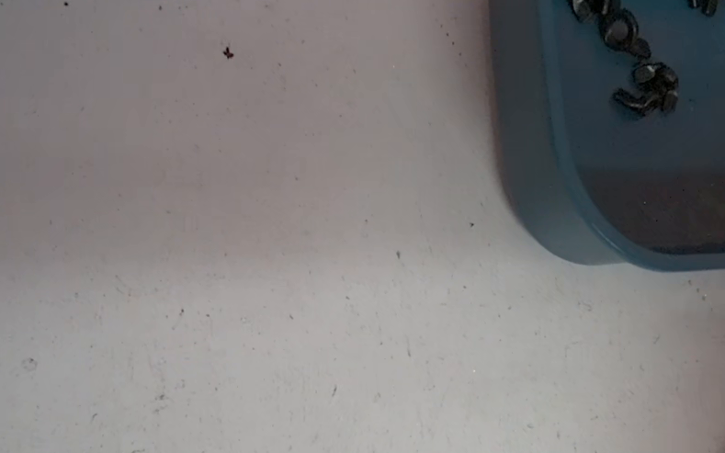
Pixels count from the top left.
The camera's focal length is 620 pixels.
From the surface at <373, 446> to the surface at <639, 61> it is 8.4 inches.
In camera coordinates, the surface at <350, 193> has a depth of 10.2 inches.
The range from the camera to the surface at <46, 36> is 9.6 inches.
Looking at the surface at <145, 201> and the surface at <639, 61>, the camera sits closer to the surface at <145, 201>.
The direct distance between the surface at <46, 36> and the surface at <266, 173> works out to 3.2 inches.
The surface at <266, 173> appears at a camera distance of 9.9 inches.
